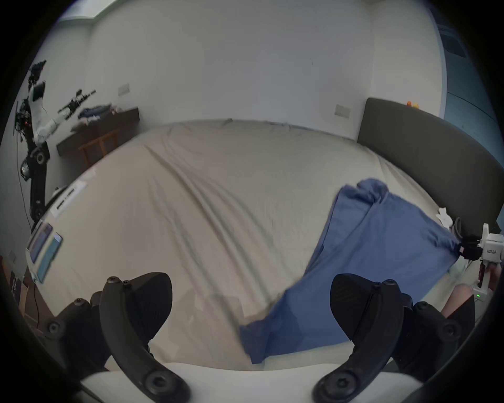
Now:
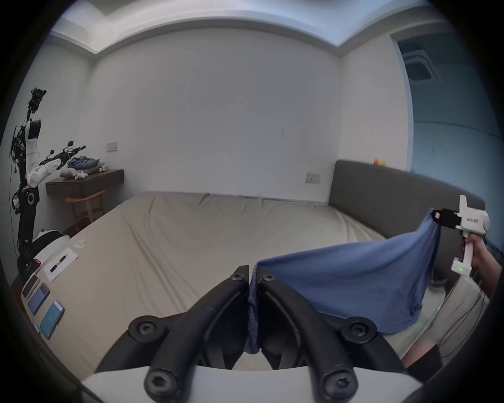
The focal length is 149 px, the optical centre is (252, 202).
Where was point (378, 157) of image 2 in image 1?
[411, 100]
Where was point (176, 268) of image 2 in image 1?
[199, 169]
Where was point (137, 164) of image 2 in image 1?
[152, 99]
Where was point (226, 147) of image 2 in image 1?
[250, 72]
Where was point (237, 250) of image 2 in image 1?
[269, 156]
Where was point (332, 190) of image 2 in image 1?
[362, 128]
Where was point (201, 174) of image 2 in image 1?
[223, 99]
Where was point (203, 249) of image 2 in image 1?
[230, 155]
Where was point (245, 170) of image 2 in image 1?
[271, 95]
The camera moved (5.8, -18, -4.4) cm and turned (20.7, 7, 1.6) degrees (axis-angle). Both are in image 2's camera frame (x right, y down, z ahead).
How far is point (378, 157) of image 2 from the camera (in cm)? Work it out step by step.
In image 1: (411, 100)
Lens distortion: too large to triangulate
Estimated depth ≈ 89.6 cm
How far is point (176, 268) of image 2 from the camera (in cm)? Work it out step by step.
In image 1: (199, 169)
Lens distortion: too large to triangulate
Estimated depth ≈ 47.1 cm
